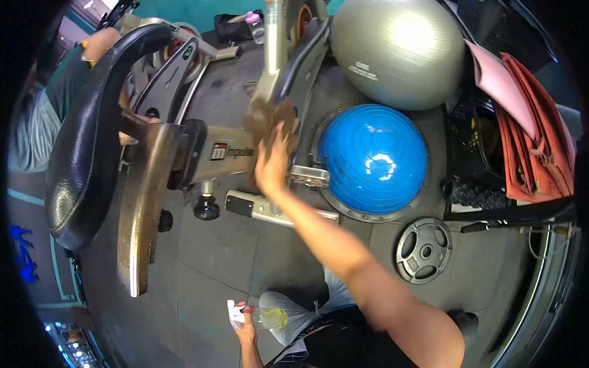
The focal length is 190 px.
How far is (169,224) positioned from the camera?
9.23 inches

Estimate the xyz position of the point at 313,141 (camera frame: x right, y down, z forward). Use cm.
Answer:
(8.7, -19.4, 84.4)

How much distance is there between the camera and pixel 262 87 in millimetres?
447

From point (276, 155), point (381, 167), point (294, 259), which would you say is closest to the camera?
point (276, 155)

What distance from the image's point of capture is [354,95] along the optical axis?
0.863 meters

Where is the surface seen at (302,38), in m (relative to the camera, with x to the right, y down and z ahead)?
(0.028, -0.540, 0.555)

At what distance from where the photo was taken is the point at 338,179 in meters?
0.702

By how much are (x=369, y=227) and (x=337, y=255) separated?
0.494 metres

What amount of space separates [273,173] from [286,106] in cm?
18.7

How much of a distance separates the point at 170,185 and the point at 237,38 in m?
1.463

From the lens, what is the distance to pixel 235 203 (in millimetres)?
817

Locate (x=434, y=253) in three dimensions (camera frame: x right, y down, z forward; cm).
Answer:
(63.6, 31.9, 64.9)

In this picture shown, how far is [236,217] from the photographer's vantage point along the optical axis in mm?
911

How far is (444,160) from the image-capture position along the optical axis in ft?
2.477

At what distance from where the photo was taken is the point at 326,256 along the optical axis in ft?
1.166

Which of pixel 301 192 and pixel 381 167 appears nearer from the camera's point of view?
pixel 381 167

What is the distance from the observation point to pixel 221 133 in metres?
0.303

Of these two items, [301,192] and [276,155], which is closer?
[276,155]

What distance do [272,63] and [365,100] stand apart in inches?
22.54

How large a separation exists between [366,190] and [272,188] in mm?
414

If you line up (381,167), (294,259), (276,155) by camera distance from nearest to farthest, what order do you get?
(276,155) < (381,167) < (294,259)

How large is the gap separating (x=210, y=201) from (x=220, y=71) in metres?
1.299
